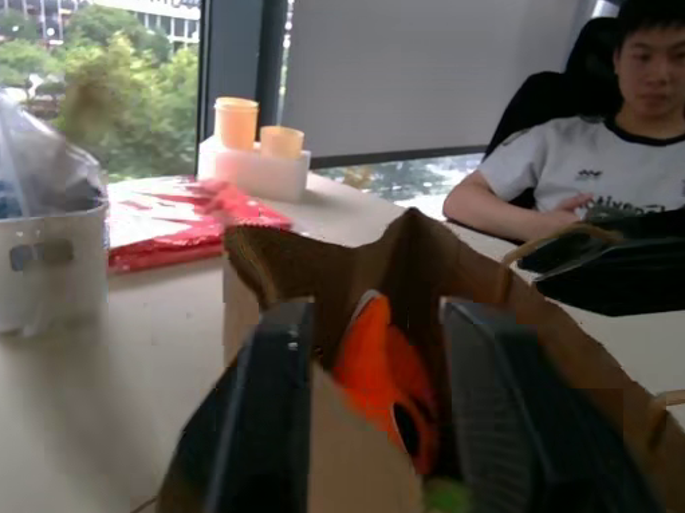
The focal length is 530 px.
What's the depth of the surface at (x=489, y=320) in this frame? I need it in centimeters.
8.6 cm

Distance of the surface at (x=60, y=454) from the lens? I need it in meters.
0.294 m

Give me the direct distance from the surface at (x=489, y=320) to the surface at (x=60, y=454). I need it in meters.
0.298 m

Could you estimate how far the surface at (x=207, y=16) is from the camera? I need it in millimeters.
819 mm

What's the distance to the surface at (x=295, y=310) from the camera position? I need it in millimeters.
92 mm

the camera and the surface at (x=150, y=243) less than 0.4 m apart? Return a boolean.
False

